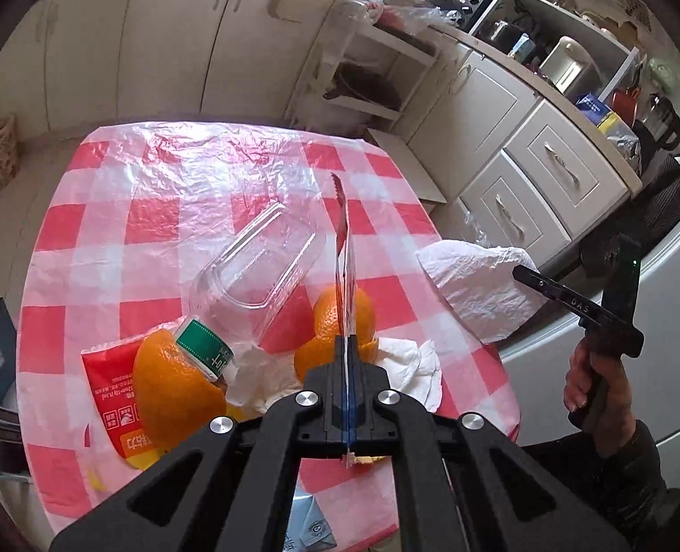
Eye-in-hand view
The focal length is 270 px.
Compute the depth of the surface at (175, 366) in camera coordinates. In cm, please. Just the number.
12.0

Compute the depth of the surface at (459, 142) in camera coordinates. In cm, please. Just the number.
75.7

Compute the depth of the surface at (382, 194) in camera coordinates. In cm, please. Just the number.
37.2

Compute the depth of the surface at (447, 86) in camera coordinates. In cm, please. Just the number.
72.9

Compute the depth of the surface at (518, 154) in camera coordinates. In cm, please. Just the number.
58.4

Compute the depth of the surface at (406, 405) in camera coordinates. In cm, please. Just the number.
7.6

